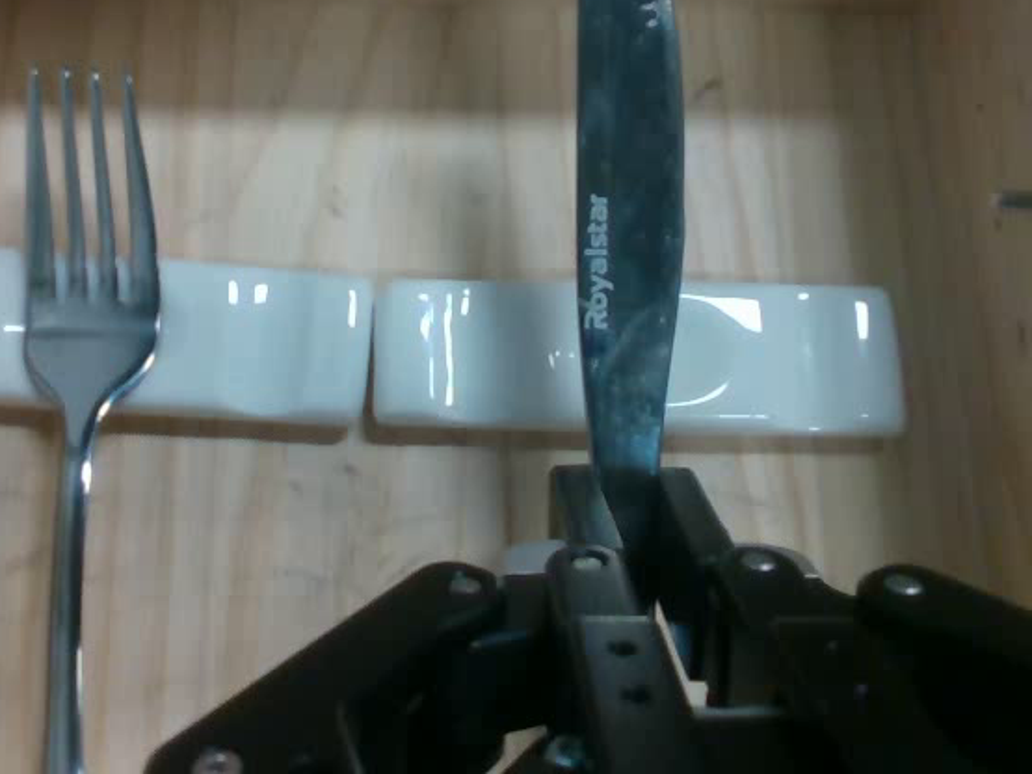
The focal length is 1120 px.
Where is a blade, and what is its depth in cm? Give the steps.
Location: (629, 53)
Opposite edges: (577, 188), (681, 188)
Size in pixels = 681 - 577 = 104 px
Real size ≈ 1.6 cm
Distance = focal length * real size / size in pixels = 1120 * 1.6 / 104 = 17.2 cm
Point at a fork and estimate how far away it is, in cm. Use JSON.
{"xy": [92, 328], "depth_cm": 23.7}
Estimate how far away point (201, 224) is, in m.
0.260
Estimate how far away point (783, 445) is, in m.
0.251
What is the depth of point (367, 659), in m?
0.117
